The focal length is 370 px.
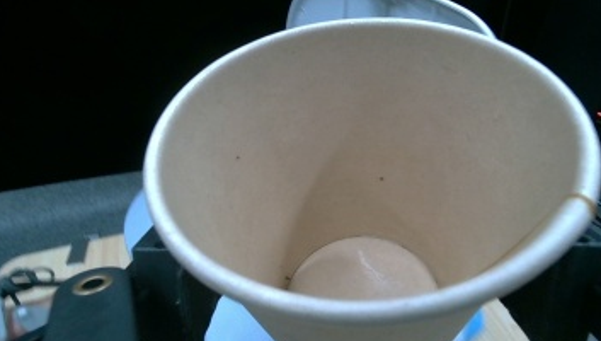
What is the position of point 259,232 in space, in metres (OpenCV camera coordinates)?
(-0.012, 0.018, 0.111)

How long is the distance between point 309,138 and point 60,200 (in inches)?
69.22

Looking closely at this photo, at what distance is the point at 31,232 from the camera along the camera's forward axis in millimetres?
1428

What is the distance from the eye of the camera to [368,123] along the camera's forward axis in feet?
0.366

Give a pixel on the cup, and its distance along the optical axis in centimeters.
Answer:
[370,198], 13.5 centimeters

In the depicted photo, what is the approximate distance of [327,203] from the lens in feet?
0.447

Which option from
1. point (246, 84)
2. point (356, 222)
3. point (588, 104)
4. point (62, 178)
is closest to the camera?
point (246, 84)

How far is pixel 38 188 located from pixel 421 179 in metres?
1.894

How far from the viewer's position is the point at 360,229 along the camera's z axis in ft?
0.480

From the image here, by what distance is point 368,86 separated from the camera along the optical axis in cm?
10.2

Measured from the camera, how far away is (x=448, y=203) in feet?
0.350

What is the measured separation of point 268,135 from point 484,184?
0.185ft

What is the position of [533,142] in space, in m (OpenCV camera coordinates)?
(0.048, -0.006, 0.073)

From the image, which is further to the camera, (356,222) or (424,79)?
(356,222)

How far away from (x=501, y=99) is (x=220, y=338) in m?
0.151

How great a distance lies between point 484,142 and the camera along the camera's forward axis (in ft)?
0.284

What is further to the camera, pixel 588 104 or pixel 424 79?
pixel 588 104

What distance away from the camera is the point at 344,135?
116mm
